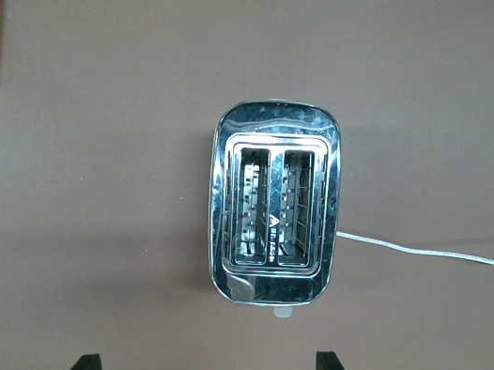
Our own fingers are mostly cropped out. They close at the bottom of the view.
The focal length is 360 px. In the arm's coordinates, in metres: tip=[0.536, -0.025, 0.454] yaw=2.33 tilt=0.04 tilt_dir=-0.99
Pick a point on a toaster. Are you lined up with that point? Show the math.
Toaster: pixel (275, 202)
Going straight down, the gripper lands at: (231, 251)
Error right in the image ≈ 0.053 m
Error up in the image ≈ 0.059 m
Image right, in the arm's axes = (cos(yaw), sin(yaw)) = (cos(2.33), sin(2.33)) = (-0.688, 0.725)
Image up, in the arm's axes = (-sin(yaw), cos(yaw)) = (-0.725, -0.688)
Move = error right × image right + error up × image up = 0.053 × (-0.688, 0.725) + 0.059 × (-0.725, -0.688) = (-0.079, -0.002) m
New position = tip + move = (0.536, -0.025) + (-0.079, -0.002) = (0.457, -0.027) m
Length of the move = √((-0.079)² + (-0.002)²) = 0.079 m
Lined up (within 0.02 m)? 0.079 ≥ 0.02, so no
